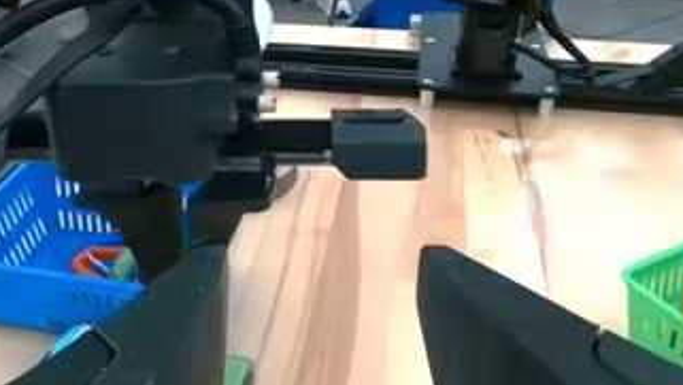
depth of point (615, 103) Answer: 649mm.
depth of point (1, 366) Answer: 366mm.
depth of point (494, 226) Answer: 495mm.
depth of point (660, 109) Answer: 647mm.
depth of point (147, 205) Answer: 245mm.
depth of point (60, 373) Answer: 64mm.
